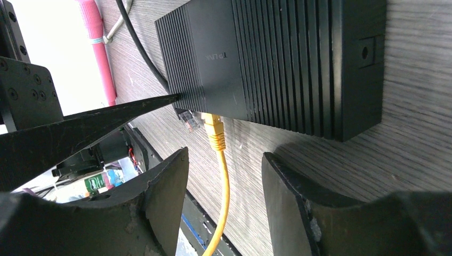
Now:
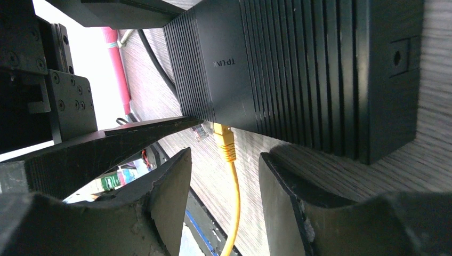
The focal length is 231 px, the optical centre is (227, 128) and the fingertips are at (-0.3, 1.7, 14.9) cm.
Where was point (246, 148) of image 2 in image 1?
[238, 136]
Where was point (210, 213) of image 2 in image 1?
[201, 206]
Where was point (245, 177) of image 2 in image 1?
[235, 164]
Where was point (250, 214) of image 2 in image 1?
[241, 200]
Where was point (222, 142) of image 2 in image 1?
[213, 132]
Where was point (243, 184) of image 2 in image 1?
[233, 171]
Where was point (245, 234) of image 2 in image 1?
[235, 221]
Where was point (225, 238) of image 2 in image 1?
[214, 229]
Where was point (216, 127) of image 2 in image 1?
[207, 117]
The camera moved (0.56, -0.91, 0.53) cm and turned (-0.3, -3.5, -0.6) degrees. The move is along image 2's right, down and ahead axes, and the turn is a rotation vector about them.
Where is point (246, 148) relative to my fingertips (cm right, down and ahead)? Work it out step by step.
Match in image 1: (238, 136)
Lens distortion: small
Without the rotation = (238, 136) rotated by (0.3, 3.5, 0.6) degrees = (252, 135)
Parallax in y = 135 - 148 = -13 px
Pixels from centre = 135 - 128 = 7 px
Depth = (focal length * move down - pixels from centre * move ahead) / parallax = (231 * (-0.91) - 7 * 0.53) / (-13) = (-210.21 - 3.71) / (-13) = -213.92 / (-13) = 16.5 cm
Right of the camera = (x - centre x) * depth / focal length = (246 - 227) * 16.5 / 231 = 1.4 cm
Down from the camera = (y - centre y) * depth / focal length = (148 - 128) * 16.5 / 231 = 1.4 cm
Offset = (right, down, depth) - fingertips = (1.4, 1.4, 16.5) - (-0.3, 1.7, 14.9) = (1.7, -0.3, 1.6) cm
If I closed now, would that point be between the fingertips? maybe
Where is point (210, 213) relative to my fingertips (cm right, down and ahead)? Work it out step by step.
Match in image 1: (201, 206)
Lens distortion: small
Without the rotation = (201, 206) rotated by (0.3, 3.5, 0.6) degrees = (214, 204)
Parallax in y = 204 - 213 = -9 px, too small to triangulate
Depth by eye: about 28.7 cm
Right of the camera = (x - centre x) * depth / focal length = (210 - 227) * 28.7 / 231 = -2.1 cm
Down from the camera = (y - centre y) * depth / focal length = (213 - 128) * 28.7 / 231 = 10.6 cm
Offset = (right, down, depth) - fingertips = (-2.1, 10.6, 28.7) - (-0.3, 1.7, 14.9) = (-1.8, 8.9, 13.8) cm
If I closed now, would that point be between the fingertips? no
